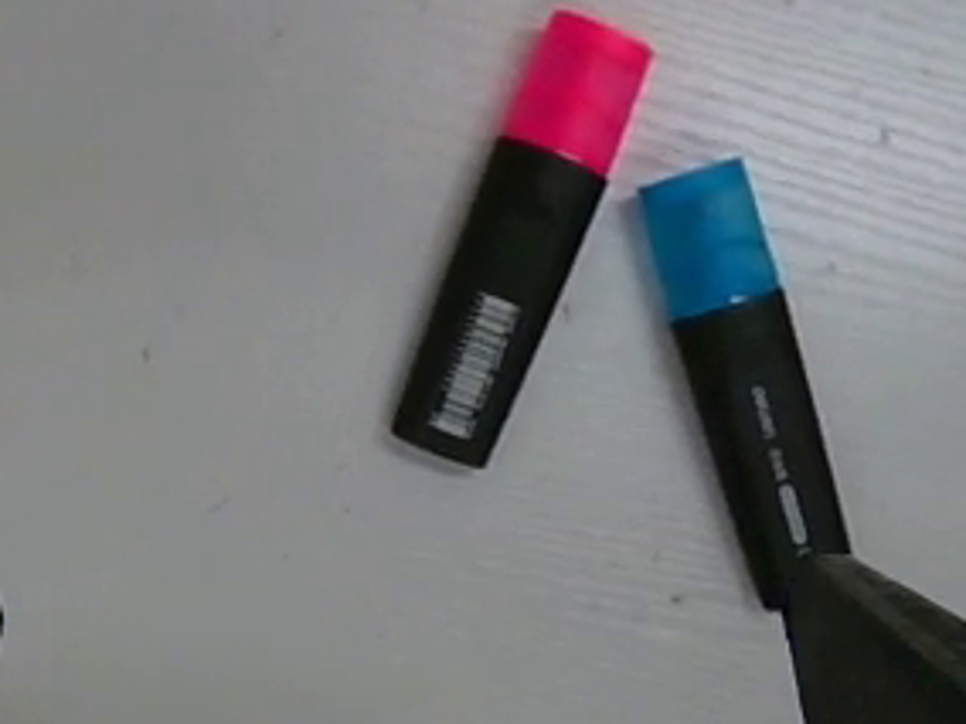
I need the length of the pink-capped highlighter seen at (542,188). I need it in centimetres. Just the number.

10.2

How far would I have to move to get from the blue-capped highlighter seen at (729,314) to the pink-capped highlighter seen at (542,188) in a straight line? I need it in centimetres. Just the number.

5.1

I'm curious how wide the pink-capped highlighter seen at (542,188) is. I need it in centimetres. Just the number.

2.6

